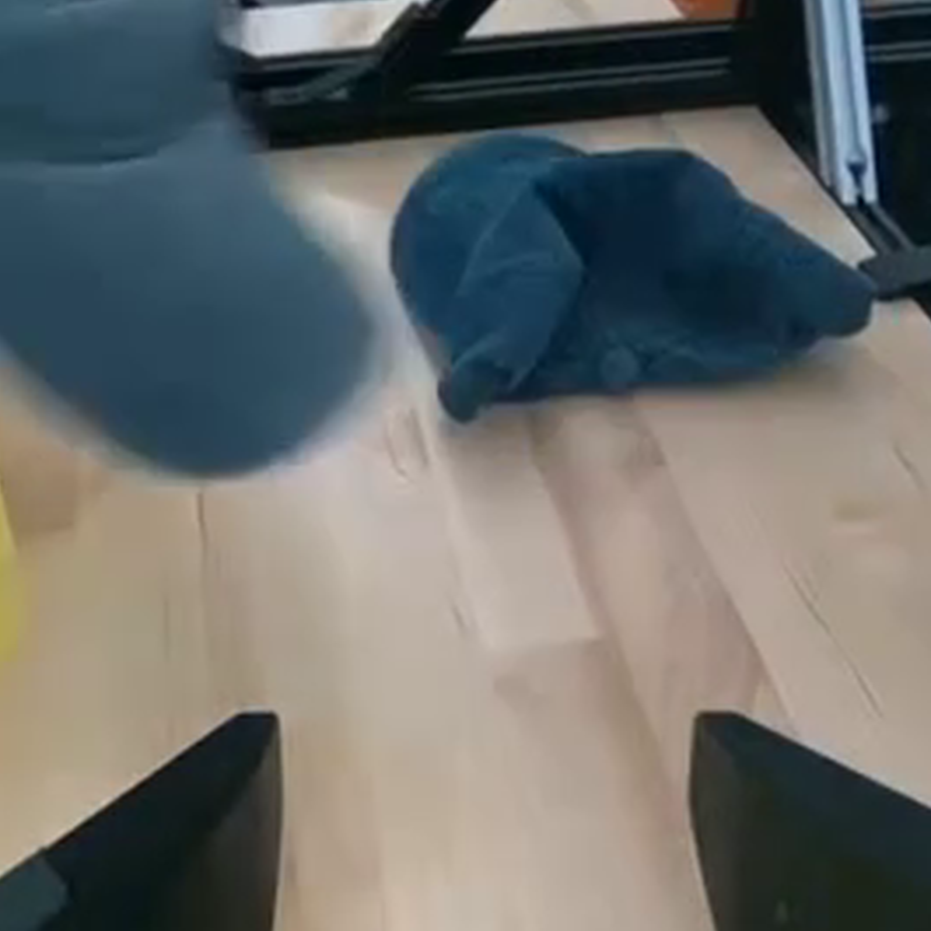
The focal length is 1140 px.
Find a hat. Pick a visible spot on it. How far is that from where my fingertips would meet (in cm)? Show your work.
Where the fingertips would meet: pixel (496, 773), depth ~ 11.0 cm
Hat: pixel (603, 278), depth ~ 49.9 cm
Ahead = object depth - fingertip depth = 49.9 - 11.0 = 38.9 cm
Right of the fingertips ~ 8.3 cm
Down from the fingertips ~ -15.0 cm
Straight-line distance = sqrt(ahead**2 + right**2 + down**2) = sqrt(38.9**2 + 8.3**2 + (-15.0)**2) = 42.5 cm
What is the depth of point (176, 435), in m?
0.26
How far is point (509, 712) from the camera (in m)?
0.39
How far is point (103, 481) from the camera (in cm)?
46.2
